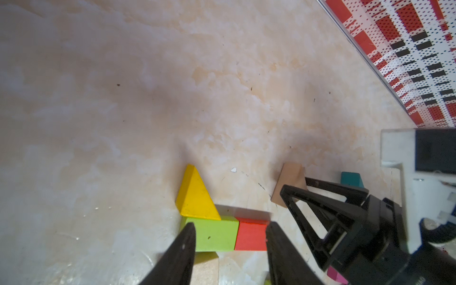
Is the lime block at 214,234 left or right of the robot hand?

left

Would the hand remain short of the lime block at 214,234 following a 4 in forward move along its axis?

no

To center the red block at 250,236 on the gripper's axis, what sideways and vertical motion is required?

right 0.9 in, then down 3.4 in

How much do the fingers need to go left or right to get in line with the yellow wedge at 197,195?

left 1.2 in

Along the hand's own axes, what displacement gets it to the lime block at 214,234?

left 0.7 in, then down 2.6 in, then forward 1.8 in

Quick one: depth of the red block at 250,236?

7.3 in

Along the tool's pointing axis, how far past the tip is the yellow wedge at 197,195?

1.8 in

